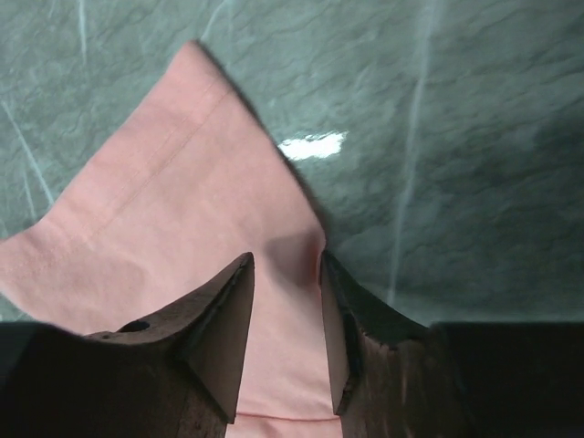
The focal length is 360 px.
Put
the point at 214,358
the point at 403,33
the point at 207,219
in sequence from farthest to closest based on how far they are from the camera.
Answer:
1. the point at 207,219
2. the point at 403,33
3. the point at 214,358

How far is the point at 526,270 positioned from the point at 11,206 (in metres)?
0.263

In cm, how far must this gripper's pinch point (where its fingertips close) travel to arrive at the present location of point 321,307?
2.9

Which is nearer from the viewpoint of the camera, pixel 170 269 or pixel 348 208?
pixel 348 208

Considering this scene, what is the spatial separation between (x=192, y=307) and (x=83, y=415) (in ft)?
0.165

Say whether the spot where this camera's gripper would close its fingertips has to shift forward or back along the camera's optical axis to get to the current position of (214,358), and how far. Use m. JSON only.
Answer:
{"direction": "back", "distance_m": 0.069}

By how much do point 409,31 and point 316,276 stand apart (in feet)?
0.328

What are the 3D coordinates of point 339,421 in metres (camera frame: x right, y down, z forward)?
(0.008, 0.042, 0.074)

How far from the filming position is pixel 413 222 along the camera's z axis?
5.37 inches

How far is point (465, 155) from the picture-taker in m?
0.124

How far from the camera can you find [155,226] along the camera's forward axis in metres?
0.175

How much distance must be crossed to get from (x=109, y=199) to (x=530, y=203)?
0.605 feet

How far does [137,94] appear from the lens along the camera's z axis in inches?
6.26

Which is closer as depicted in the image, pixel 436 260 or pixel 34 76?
pixel 436 260

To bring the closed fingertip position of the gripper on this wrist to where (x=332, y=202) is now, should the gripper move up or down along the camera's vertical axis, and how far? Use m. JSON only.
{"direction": "up", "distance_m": 0.024}

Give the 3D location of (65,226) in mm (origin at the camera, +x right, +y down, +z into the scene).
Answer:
(-127, 5, 193)

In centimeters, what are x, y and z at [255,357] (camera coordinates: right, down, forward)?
(-2.2, 7.0, 17.9)

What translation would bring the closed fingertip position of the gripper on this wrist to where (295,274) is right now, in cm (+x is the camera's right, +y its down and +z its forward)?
(0.4, 0.7, 0.9)

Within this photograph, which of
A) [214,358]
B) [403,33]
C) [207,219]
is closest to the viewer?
[214,358]

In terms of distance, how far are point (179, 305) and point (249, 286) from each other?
0.043 meters

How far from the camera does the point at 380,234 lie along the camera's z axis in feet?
0.465

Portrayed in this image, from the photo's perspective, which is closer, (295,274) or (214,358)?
(214,358)

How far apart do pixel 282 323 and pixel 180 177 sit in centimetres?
8.2

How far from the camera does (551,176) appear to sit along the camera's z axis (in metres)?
0.118

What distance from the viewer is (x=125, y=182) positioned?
0.173m

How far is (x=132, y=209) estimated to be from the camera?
176mm

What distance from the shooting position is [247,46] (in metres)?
0.138
